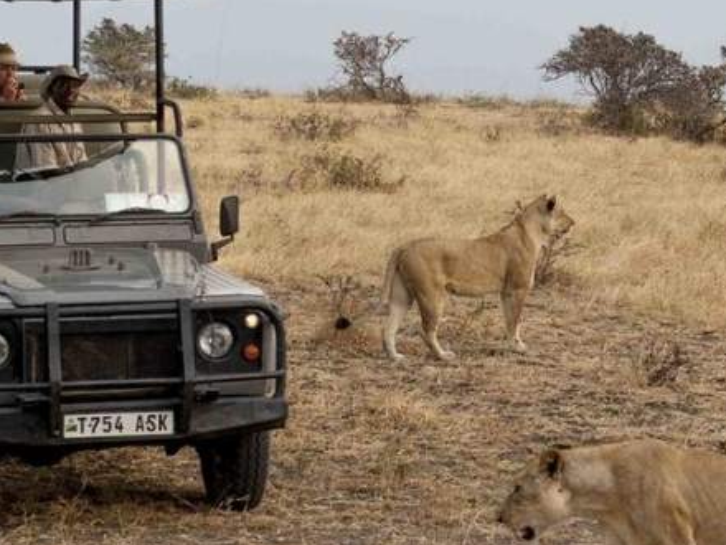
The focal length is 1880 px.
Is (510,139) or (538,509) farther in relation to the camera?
(510,139)

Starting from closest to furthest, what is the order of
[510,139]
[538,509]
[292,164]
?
[538,509]
[292,164]
[510,139]

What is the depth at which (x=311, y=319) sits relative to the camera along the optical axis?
12303 millimetres

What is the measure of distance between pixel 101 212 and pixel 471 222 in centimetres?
967

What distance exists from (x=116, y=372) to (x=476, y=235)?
1002 cm

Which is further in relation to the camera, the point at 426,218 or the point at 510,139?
the point at 510,139

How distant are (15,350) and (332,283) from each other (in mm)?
7166

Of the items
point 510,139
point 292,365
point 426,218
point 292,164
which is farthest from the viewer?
point 510,139

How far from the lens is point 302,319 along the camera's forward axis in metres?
12.3

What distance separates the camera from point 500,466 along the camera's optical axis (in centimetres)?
830

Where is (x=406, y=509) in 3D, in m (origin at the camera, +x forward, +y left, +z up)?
(7.49, -0.17, -0.95)

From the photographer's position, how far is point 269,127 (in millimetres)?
25754

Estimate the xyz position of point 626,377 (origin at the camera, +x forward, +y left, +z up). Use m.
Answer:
(10.44, -1.46, -0.58)

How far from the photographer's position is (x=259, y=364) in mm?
6857

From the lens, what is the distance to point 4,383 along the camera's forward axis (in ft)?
21.5

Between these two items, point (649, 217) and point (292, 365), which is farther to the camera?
point (649, 217)

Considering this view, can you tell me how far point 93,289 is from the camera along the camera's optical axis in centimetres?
686

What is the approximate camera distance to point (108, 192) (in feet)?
25.9

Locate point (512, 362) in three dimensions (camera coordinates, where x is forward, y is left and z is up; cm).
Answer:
(1100, -87, -53)

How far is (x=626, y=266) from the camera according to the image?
14521 mm

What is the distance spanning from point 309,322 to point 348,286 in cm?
109

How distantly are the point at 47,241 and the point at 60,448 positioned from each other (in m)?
1.29

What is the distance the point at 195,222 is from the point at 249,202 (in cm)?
985
